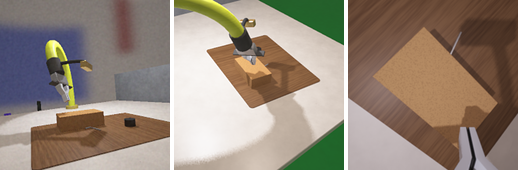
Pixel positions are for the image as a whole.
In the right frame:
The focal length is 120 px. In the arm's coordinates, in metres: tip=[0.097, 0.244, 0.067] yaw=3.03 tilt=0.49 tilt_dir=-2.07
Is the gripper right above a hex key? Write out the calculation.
Hex key: pixel (456, 43)
Spot straight below the gripper: (453, 117)
Offset right in the image ≈ 0.014 m
Offset up in the image ≈ 0.115 m
Image right, in the arm's axes = (cos(yaw), sin(yaw)) = (cos(3.03), sin(3.03)) = (-0.994, 0.111)
Image up, in the arm's axes = (-sin(yaw), cos(yaw)) = (-0.111, -0.994)
Move = offset right * image right + offset up * image up = 0.014 * (-0.994, 0.111) + 0.115 * (-0.111, -0.994) = (-0.027, -0.113) m
Goal = tip + move = (0.097, 0.244) + (-0.027, -0.113) = (0.070, 0.131) m
Distance to move = sqrt((-0.027)^2 + (-0.113)^2) = 0.116 m
Lined up (within 0.02 m)? 0.116 >= 0.02, so no
